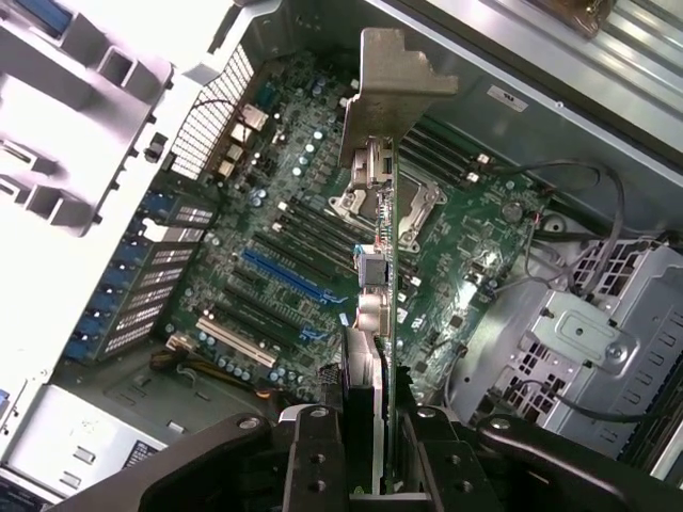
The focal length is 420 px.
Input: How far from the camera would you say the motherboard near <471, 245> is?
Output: About 42.3 centimetres.
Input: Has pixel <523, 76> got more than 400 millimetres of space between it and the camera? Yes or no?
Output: No
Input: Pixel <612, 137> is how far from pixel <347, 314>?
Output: ~26.5 centimetres
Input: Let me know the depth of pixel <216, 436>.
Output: It's about 9.6 centimetres away.
